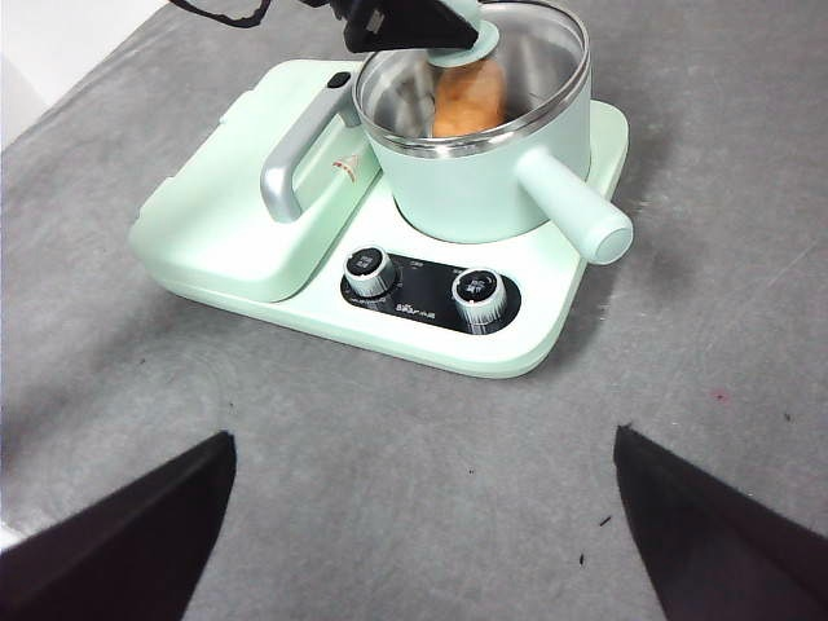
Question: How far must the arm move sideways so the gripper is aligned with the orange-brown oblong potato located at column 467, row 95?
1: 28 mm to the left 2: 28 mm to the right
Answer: 2: 28 mm to the right

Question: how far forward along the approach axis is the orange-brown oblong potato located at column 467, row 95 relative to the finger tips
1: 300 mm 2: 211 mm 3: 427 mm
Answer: 1: 300 mm

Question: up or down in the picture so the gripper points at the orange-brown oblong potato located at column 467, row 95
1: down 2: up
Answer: 2: up

